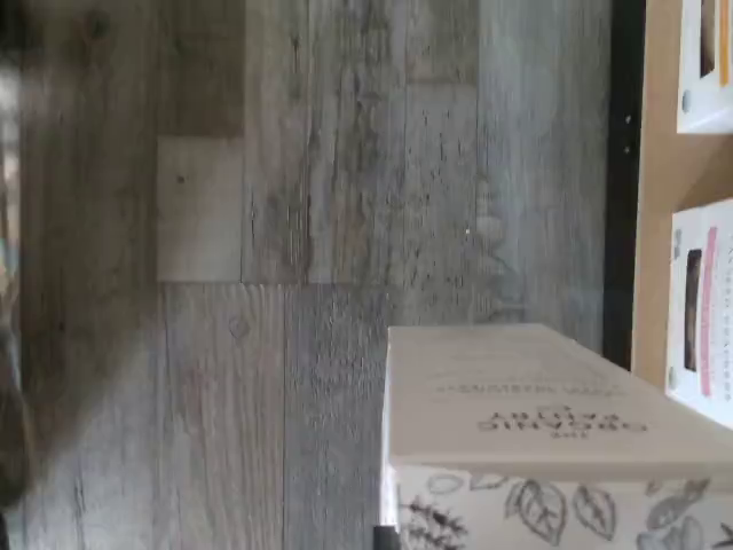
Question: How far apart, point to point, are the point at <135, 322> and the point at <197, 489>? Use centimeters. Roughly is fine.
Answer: Best guess: 13 cm.

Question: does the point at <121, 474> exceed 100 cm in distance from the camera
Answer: no

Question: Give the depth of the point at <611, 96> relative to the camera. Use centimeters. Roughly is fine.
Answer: Roughly 51 cm.

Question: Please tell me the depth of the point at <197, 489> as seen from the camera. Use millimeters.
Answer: Looks like 520 mm.

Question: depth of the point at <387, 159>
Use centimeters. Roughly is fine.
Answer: Somewhere near 52 cm.

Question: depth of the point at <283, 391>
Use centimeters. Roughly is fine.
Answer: I'd say 52 cm.

